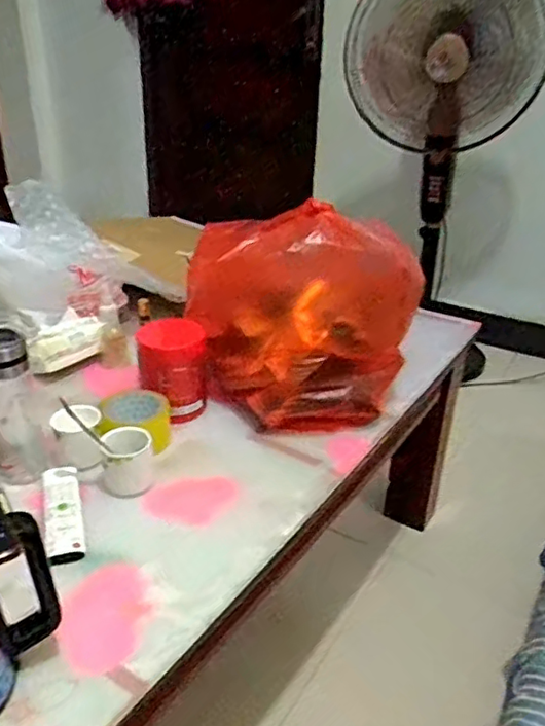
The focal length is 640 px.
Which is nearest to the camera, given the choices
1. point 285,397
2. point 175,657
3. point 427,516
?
point 175,657

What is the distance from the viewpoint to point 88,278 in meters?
1.121

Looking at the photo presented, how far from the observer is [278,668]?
1306 mm

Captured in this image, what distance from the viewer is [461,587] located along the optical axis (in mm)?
1482

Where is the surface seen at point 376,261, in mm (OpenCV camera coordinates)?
(153, -149, 944)

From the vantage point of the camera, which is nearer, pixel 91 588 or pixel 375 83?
pixel 91 588

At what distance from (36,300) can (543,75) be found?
1354 millimetres

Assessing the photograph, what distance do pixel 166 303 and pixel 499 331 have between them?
1.491 metres

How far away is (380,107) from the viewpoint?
72.36 inches

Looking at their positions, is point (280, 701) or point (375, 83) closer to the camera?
point (280, 701)

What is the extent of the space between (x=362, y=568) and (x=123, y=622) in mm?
828

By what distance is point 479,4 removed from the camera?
62.74 inches

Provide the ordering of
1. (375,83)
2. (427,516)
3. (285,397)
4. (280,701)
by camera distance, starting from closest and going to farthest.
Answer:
(285,397) → (280,701) → (427,516) → (375,83)

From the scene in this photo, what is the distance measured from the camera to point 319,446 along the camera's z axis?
921 millimetres

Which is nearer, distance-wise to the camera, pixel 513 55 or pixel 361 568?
pixel 361 568

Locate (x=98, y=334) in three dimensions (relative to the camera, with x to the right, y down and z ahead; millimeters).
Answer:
(-306, -49, 1108)

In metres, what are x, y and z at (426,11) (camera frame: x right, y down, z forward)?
(0.382, -0.874, 1.616)

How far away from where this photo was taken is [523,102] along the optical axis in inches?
67.06

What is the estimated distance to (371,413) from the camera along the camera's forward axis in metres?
0.981

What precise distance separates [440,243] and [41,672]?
1.778 meters

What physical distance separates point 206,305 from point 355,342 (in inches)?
9.38

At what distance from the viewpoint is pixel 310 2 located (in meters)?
2.226

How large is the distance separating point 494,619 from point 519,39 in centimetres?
135.2
